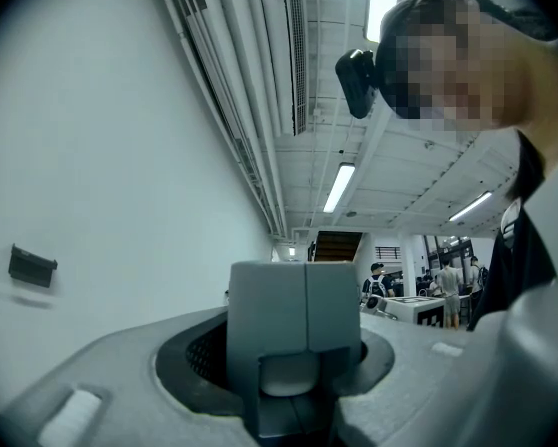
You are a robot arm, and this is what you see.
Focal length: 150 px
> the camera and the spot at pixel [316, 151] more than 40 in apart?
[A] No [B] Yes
B
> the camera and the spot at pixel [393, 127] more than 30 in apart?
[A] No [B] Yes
B
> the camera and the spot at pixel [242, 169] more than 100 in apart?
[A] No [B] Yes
A
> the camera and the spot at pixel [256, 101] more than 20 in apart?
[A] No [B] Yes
B
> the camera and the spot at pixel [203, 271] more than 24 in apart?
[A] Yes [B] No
A
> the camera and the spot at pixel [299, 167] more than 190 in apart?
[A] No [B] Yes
A
